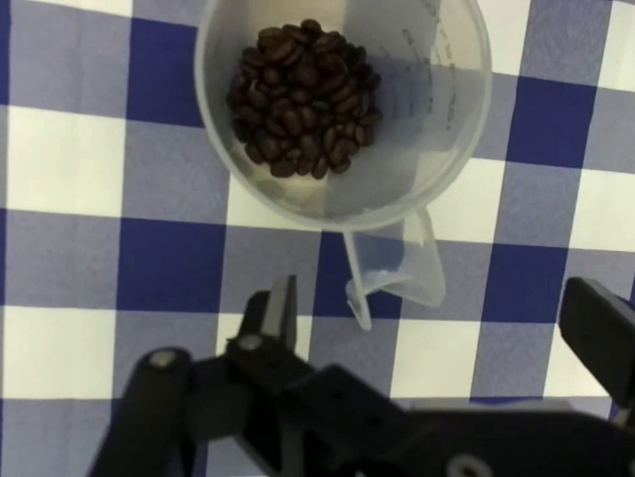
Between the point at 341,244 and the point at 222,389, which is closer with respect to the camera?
the point at 222,389

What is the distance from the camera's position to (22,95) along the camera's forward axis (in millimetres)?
198

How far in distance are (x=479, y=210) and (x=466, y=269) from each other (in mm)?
30

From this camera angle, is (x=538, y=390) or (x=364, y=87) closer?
(x=364, y=87)

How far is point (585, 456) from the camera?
0.085 metres

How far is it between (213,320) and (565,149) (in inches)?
7.51

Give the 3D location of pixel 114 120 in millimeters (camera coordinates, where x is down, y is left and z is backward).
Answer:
(-49, 84, -205)

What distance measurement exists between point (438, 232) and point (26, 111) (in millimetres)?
185

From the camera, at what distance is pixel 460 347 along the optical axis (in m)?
0.245

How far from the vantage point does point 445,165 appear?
14.3 centimetres

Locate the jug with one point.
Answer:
(428, 159)

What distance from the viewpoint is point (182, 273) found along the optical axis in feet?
0.717

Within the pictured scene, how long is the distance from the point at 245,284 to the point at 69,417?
0.318ft

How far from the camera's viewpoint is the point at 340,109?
205 mm

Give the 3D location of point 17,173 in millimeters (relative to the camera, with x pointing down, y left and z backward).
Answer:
(-26, 122, -202)

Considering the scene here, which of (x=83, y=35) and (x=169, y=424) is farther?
(x=83, y=35)

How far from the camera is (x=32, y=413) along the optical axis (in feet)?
0.714

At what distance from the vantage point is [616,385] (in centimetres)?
12.9
